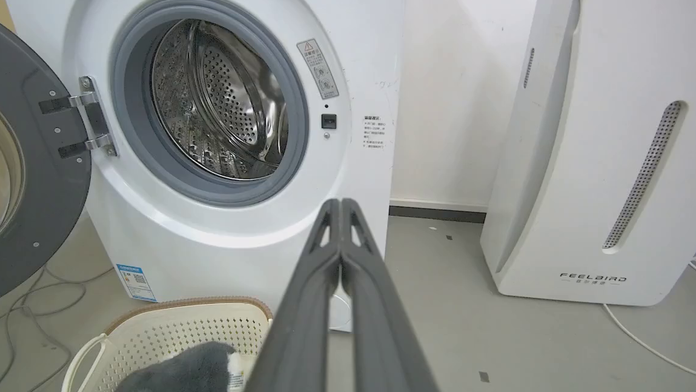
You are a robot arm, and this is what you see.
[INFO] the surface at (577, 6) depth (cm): 47.6
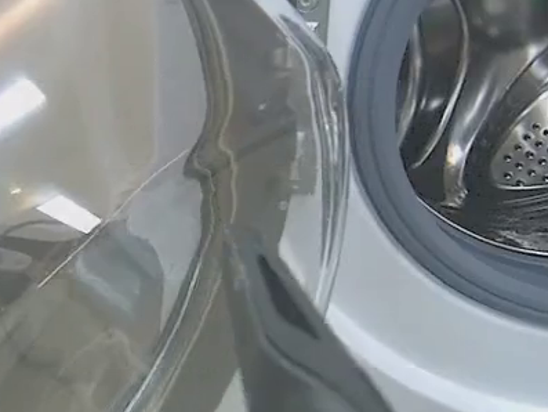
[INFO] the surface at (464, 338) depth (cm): 54.1
